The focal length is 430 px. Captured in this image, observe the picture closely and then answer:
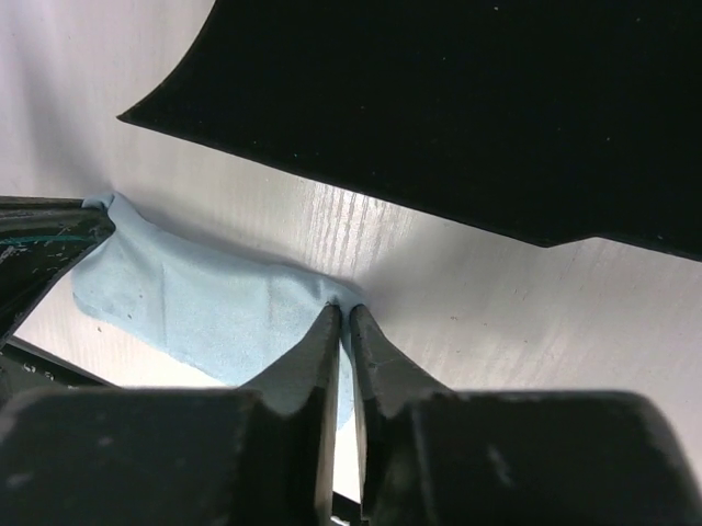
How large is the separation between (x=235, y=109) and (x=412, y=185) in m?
0.050

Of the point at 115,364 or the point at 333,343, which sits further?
the point at 115,364

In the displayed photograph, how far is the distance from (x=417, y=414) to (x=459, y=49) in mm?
96

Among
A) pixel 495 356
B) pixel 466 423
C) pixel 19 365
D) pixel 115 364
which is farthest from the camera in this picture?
pixel 19 365

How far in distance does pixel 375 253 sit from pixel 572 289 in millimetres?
60

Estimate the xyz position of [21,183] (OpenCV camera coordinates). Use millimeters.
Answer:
(-147, -36, 189)

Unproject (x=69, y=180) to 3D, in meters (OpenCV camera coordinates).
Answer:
(-0.118, -0.035, 0.178)

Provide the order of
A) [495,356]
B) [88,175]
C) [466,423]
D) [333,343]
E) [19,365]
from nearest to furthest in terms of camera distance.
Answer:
[466,423] < [333,343] < [495,356] < [88,175] < [19,365]

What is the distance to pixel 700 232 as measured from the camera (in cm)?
8.2

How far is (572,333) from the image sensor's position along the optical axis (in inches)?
5.05

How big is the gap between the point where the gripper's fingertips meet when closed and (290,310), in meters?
0.023

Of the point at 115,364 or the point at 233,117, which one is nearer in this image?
the point at 233,117

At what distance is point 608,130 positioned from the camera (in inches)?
3.76

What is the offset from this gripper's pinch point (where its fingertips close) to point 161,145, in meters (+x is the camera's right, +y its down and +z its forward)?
(-0.067, -0.060, 0.006)

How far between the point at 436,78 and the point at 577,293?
0.238 ft

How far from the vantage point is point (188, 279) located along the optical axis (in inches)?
6.71

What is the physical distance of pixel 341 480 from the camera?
18.8 cm

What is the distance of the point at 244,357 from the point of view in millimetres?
178

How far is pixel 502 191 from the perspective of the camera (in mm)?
89

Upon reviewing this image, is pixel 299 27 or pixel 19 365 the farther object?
pixel 19 365

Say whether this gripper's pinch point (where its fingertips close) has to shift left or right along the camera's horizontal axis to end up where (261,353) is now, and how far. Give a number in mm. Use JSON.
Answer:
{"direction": "left", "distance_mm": 34}

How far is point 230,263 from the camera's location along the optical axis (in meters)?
0.162

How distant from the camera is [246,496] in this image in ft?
0.126

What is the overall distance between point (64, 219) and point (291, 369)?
0.119 metres

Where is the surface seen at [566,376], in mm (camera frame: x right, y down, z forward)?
(68, 35, 134)

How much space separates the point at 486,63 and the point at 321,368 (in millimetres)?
82

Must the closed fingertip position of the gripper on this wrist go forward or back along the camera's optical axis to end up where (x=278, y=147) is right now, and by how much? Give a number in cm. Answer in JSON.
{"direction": "back", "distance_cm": 5.1}
